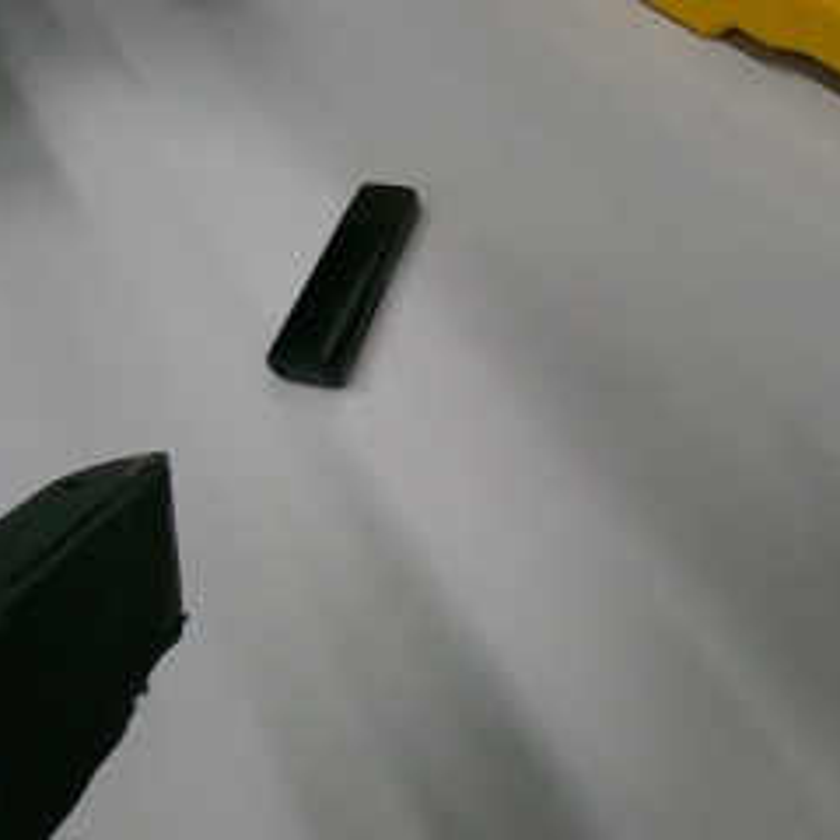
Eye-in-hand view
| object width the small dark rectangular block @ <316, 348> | 0.018 m |
